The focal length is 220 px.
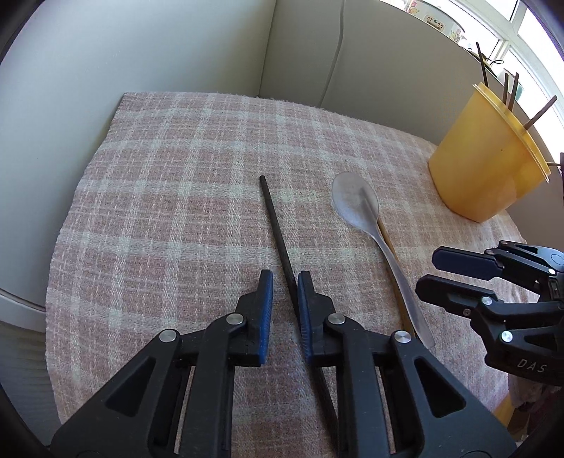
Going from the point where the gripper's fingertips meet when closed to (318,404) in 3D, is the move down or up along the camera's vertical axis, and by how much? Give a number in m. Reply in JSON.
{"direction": "down", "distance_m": 0.074}

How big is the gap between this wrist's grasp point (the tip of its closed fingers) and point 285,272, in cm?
0.5

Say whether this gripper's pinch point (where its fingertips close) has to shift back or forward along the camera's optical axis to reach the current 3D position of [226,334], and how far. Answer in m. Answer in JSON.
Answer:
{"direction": "back", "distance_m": 0.061}

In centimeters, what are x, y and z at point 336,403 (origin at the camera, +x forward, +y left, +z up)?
(9.5, -3.3, -11.0)

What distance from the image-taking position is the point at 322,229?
0.15m

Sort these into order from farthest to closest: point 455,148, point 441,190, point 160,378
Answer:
point 441,190, point 455,148, point 160,378

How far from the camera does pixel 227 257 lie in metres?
0.13

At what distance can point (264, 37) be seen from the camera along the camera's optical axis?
0.32 metres

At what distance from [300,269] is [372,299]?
0.183 ft

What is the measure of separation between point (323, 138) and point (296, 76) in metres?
0.29

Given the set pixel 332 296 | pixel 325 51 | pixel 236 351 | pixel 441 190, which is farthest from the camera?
pixel 325 51

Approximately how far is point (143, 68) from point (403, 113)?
432 millimetres

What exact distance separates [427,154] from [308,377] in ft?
1.01

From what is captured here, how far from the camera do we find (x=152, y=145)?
0.16 m

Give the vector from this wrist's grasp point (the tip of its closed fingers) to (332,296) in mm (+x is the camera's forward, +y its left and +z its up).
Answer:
(1, -32, -12)

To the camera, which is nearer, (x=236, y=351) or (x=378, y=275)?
(x=236, y=351)

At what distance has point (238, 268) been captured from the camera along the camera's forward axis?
0.13 m

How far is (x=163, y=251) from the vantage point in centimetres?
12.2

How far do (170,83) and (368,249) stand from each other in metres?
0.31

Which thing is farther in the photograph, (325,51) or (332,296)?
(325,51)

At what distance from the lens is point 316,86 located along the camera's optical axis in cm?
37.9

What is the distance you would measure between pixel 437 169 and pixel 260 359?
0.27 metres

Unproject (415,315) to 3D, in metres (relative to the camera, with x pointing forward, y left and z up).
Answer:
(0.126, -0.096, -0.067)

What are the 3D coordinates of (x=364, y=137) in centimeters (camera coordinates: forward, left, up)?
(22.4, -9.4, 9.8)

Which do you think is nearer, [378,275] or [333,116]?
[378,275]

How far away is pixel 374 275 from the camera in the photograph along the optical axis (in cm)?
14.4

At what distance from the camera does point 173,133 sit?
6.66 inches
